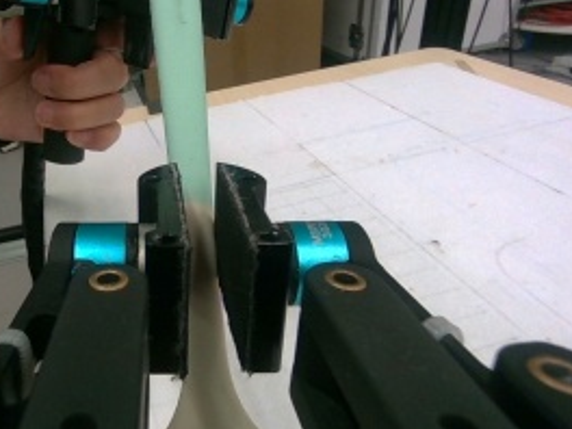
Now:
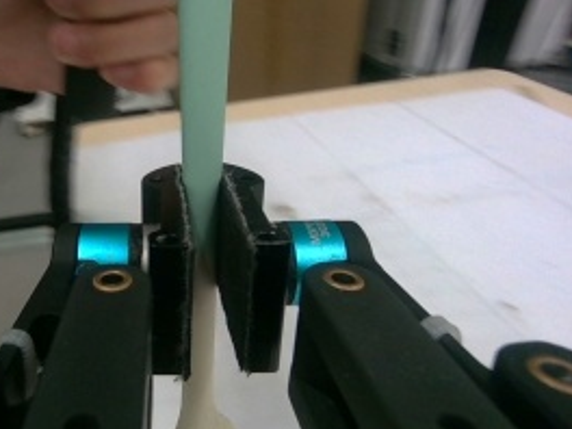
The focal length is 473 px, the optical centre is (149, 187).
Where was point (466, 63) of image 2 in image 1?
[416, 46]
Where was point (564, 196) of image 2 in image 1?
[487, 148]
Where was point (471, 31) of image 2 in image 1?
[421, 18]
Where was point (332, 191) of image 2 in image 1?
[282, 161]
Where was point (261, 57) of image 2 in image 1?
[227, 58]
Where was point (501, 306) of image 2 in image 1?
[428, 243]
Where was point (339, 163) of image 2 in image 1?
[288, 137]
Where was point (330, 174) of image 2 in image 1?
[280, 147]
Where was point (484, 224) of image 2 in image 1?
[416, 177]
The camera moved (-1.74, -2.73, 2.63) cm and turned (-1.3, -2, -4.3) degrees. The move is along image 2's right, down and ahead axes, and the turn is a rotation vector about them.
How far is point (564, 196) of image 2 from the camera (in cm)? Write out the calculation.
Same point in image 1: (487, 148)
Lens distortion: small
With the camera's turn undone = (487, 148) rotated by (1.3, 2, 4.3) degrees = (516, 163)
Shift in x = 516 - 564 = -48 px
Pixels from centre = 516 - 149 = 367 px
Depth = (focal length × move right - pixels from centre × move ahead) / shift = (473 × (-1.74) - 367 × 2.63) / (-48) = (-823.02 - 965.21) / (-48) = -1788.23 / (-48) = 37.3 cm
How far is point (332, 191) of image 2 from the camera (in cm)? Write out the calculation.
Same point in image 1: (282, 161)
Lens distortion: small
With the camera's turn undone = (282, 161) rotated by (1.3, 2, 4.3) degrees = (302, 161)
Shift in x = 302 - 332 = -30 px
Pixels from centre = 302 - 149 = 153 px
Depth = (focal length × move right - pixels from centre × move ahead) / shift = (473 × (-1.74) - 153 × 2.63) / (-30) = (-823.02 - 402.39) / (-30) = -1225.41 / (-30) = 40.8 cm
